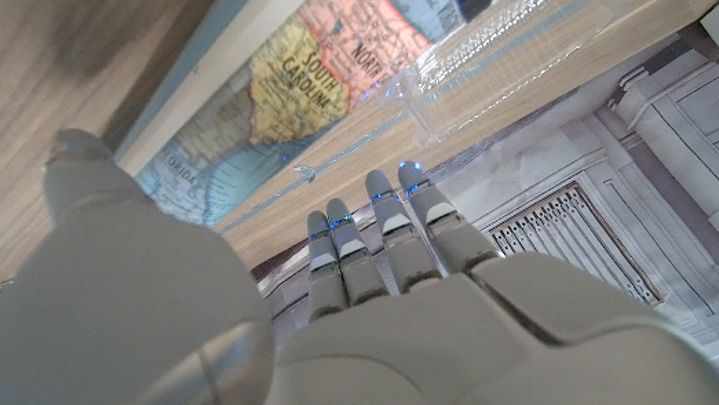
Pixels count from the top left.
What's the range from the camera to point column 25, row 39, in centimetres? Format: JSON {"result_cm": 9.7}
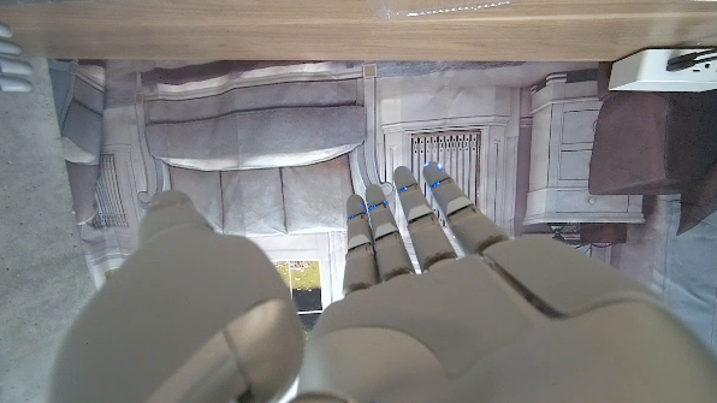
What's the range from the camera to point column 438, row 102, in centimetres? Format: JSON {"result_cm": 54.8}
